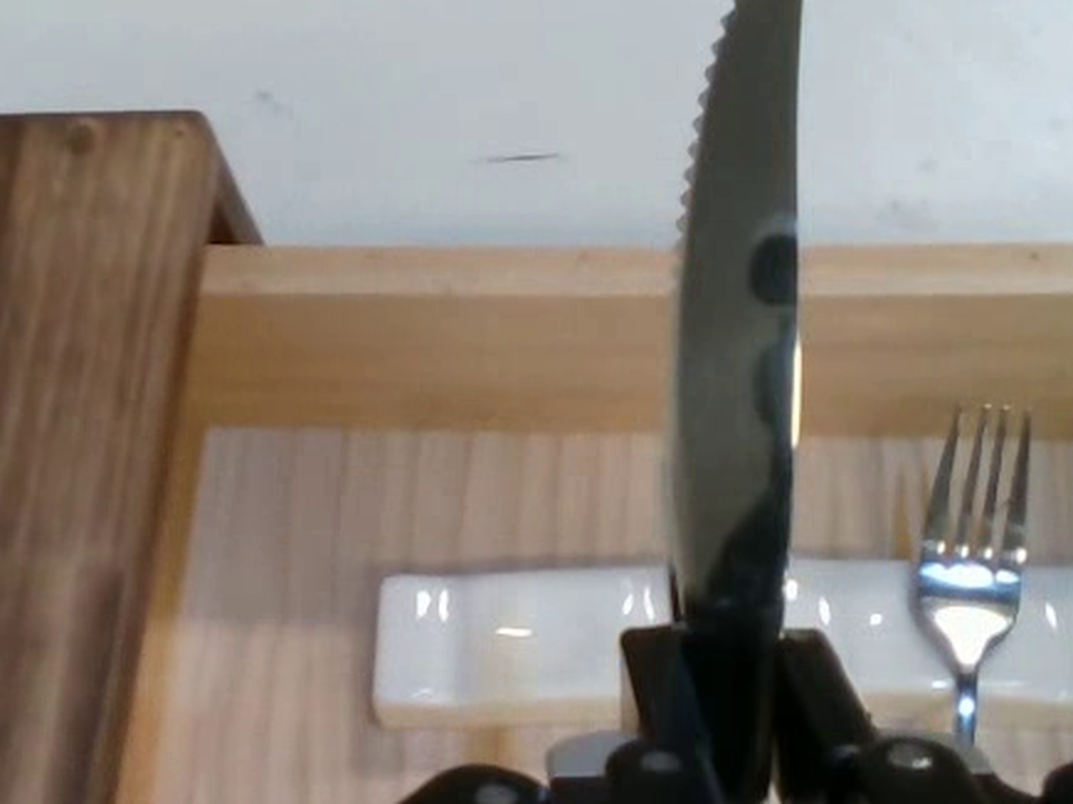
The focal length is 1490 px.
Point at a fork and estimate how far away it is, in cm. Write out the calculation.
Location: (970, 548)
Opposite edges: (954, 676), (994, 408)
Span in the image = √((994 − 954)² + (676 − 408)²) = 271 px
Physical span ≈ 7.8 cm
Depth = focal length × physical span / span in the image = 1490 × 7.8 / 271 = 42.9 cm
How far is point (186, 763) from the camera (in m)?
0.445
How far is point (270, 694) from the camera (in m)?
0.451
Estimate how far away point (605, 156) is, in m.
0.544
